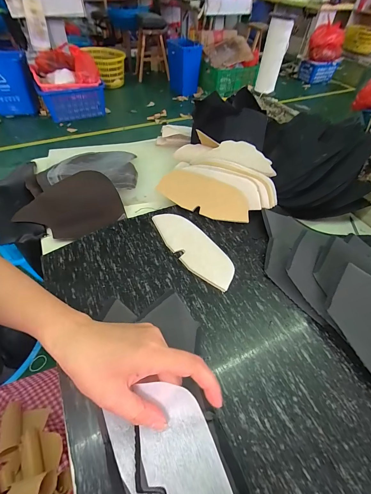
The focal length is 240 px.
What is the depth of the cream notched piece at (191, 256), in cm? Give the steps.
Opposite edges: (152, 216), (228, 288)
Real span ~ 16.0 cm
Span in the image = sqrt((228 - 152)**2 + (288 - 216)**2) = 105 px
Depth = focal length * real span / span in the image = 240 * 16.0 / 105 = 36.6 cm
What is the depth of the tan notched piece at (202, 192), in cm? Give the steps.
Opposite edges: (159, 182), (248, 216)
Real span ~ 16.7 cm
Span in the image = sqrt((248 - 159)**2 + (216 - 182)**2) = 95 px
Depth = focal length * real span / span in the image = 240 * 16.7 / 95 = 42.2 cm
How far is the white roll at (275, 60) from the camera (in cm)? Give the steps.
Opposite edges: (283, 18), (264, 94)
Real span ~ 18.1 cm
Span in the image = sqrt((283 - 264)**2 + (94 - 18)**2) = 78 px
Depth = focal length * real span / span in the image = 240 * 18.1 / 78 = 55.7 cm
